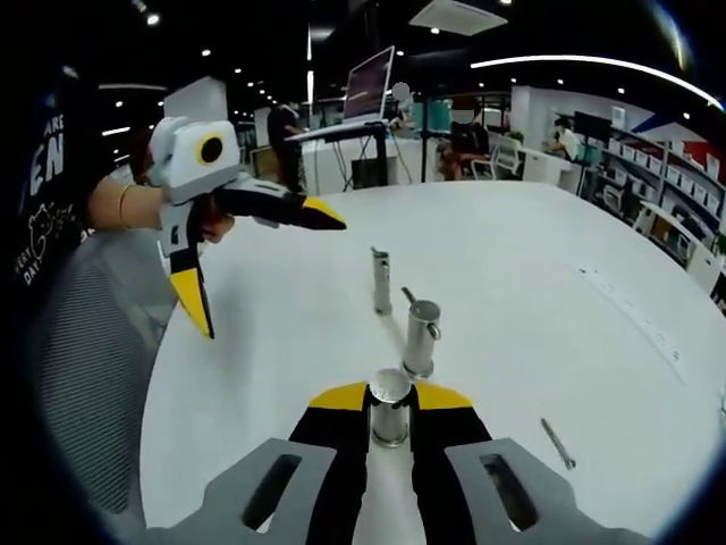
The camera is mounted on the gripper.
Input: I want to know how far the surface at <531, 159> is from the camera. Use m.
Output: 2.499 meters
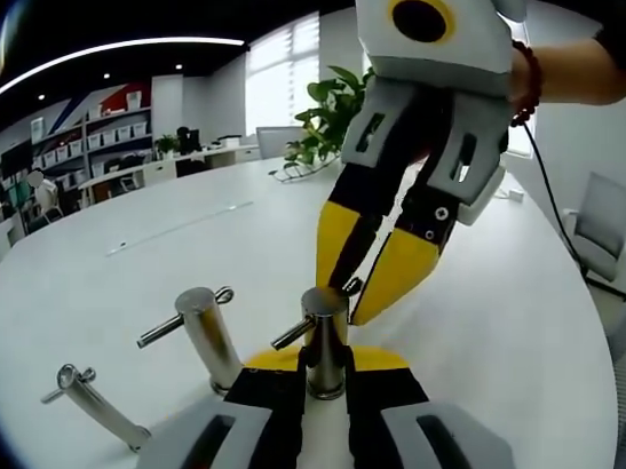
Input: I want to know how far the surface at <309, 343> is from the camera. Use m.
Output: 0.101 meters
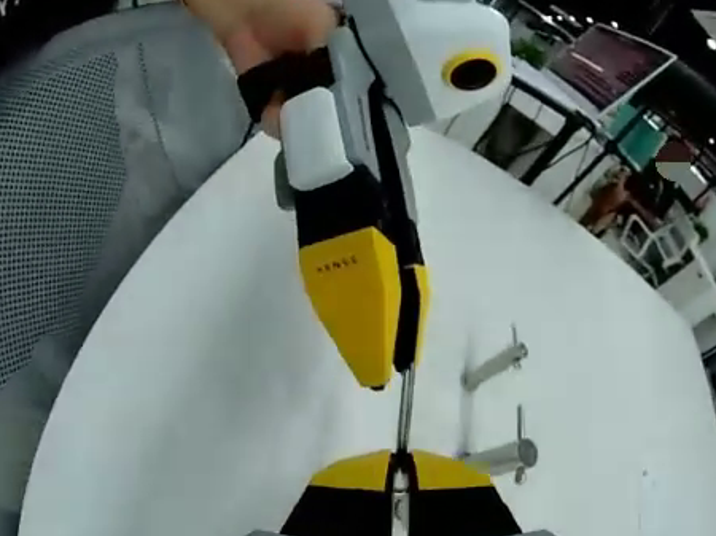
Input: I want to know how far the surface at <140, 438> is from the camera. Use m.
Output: 0.145 meters
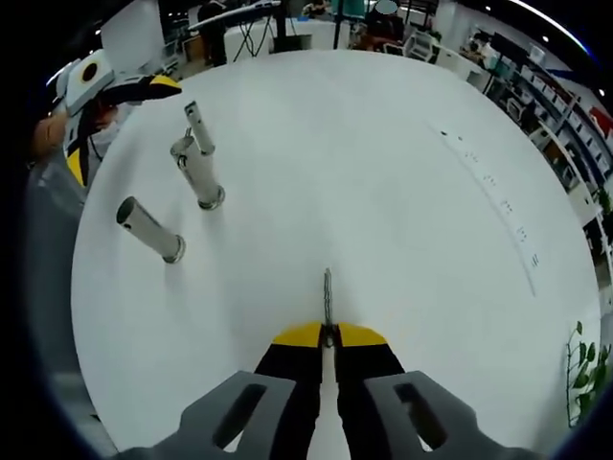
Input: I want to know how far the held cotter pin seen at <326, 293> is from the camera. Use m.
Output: 0.140 meters
